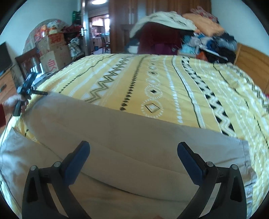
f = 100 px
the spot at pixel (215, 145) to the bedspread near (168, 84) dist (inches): 11.9
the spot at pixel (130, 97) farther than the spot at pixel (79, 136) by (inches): 4.5
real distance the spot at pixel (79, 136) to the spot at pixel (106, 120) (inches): 3.2
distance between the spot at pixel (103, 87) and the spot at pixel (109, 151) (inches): 10.1
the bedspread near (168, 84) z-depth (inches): 16.2
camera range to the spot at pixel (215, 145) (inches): 8.0
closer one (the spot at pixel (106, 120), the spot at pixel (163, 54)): spot at pixel (106, 120)
